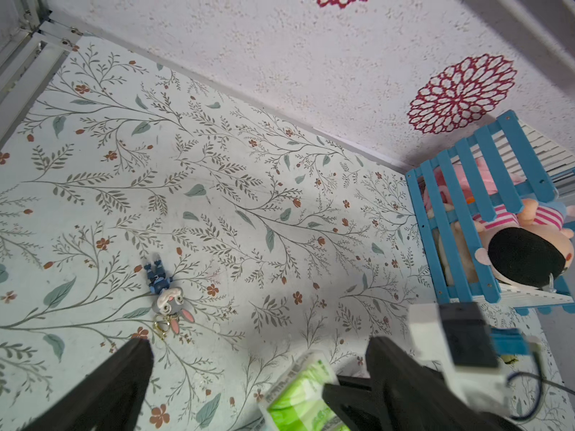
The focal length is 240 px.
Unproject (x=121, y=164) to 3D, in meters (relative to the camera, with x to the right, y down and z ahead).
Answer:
(-0.228, -0.065, 0.309)

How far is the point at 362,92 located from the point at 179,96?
0.359m

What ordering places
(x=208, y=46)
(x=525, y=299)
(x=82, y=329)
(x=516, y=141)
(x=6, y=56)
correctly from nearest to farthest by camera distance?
(x=82, y=329) → (x=6, y=56) → (x=208, y=46) → (x=516, y=141) → (x=525, y=299)

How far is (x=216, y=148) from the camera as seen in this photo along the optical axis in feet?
1.294

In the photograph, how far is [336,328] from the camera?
1.244ft

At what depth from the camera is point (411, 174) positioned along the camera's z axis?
0.629 m

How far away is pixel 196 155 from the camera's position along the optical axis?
0.371 metres

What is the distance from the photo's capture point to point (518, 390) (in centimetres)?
53.5

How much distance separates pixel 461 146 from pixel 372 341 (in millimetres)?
580

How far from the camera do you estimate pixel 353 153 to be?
0.575 m

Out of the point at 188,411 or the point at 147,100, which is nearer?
the point at 188,411

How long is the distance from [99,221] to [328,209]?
36.1 cm

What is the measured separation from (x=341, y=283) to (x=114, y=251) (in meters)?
0.336

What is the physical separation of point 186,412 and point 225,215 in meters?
0.224

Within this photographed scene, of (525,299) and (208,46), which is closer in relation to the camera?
(208,46)

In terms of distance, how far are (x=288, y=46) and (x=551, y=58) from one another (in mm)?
450

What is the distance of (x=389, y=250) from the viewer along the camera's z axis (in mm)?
505

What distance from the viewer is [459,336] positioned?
17.0 cm

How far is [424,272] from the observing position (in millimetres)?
534

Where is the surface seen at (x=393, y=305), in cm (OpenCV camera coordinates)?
(18.7, 15.2, 45.6)

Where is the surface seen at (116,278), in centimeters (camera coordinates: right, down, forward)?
(-19.7, 6.8, 26.0)

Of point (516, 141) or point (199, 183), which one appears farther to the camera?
point (516, 141)

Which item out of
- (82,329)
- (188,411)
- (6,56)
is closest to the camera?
(82,329)
